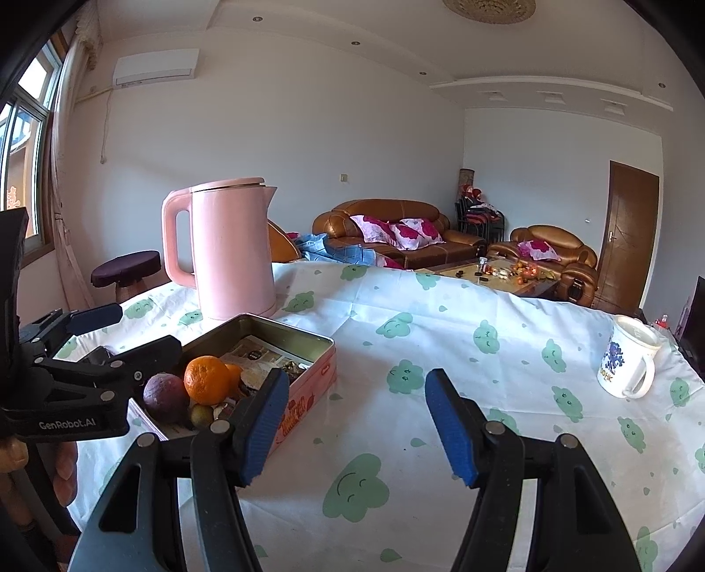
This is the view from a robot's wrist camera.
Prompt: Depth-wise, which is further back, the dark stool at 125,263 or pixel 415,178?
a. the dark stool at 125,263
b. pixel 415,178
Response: b

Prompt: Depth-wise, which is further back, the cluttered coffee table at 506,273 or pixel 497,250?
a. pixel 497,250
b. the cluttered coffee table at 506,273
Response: a

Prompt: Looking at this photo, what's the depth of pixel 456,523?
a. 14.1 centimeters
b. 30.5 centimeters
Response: a

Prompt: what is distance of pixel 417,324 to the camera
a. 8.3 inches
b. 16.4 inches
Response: b

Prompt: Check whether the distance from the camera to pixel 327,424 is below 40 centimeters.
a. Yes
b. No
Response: a

